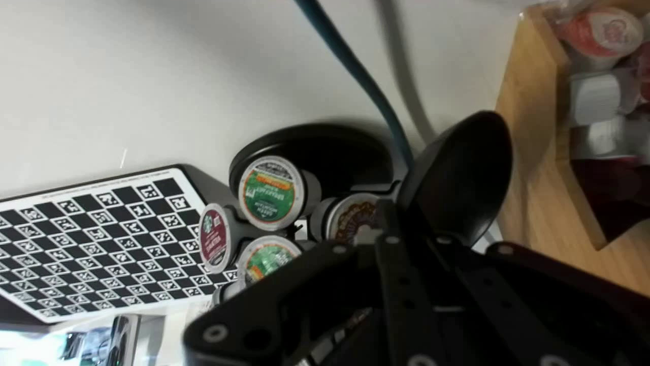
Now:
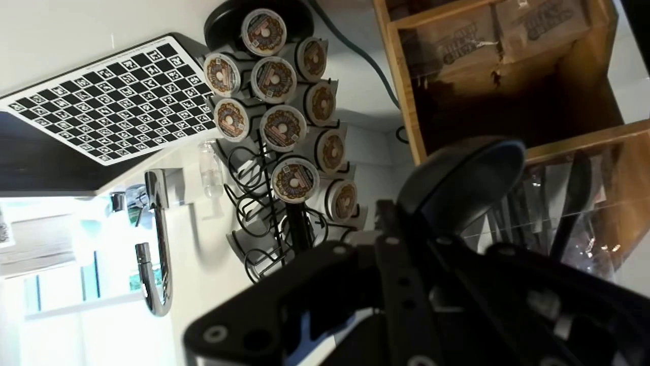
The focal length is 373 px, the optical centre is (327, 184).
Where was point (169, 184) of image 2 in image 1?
[142, 334]
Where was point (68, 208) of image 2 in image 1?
[11, 343]
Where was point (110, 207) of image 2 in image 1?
[61, 351]
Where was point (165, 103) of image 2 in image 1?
[150, 256]
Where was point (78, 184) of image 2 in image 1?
[31, 317]
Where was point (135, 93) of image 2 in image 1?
[108, 238]
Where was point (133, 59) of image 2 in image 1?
[114, 192]
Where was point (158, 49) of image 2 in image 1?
[155, 183]
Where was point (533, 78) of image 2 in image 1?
out of view
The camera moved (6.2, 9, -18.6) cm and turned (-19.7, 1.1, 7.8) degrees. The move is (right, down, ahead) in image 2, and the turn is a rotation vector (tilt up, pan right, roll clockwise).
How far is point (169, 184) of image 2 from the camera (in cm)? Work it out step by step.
In image 1: (142, 334)
Lens distortion: small
With the camera's turn undone = (142, 334) rotated by (19.7, -1.1, -7.8) degrees = (161, 221)
Shift in y = 221 - 184 = 37 px
Pixels from centre = 221 - 184 = 37 px
Depth = (focal length * move down - pixels from centre * move ahead) / shift = (373 * 9 - 37 * (-18.6)) / 37 = (3357 - (-688.2)) / 37 = 4045.2 / 37 = 109.3 cm
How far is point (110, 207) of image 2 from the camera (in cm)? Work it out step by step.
In image 1: (61, 351)
Lens distortion: small
With the camera's turn undone = (61, 351) rotated by (19.7, -1.1, -7.8) degrees = (92, 245)
Shift in y = 245 - 207 = 38 px
Pixels from centre = 245 - 184 = 61 px
Depth = (focal length * move down - pixels from centre * move ahead) / shift = (373 * 9 - 61 * (-18.6)) / 38 = (3357 - (-1134.6)) / 38 = 4491.6 / 38 = 118.2 cm
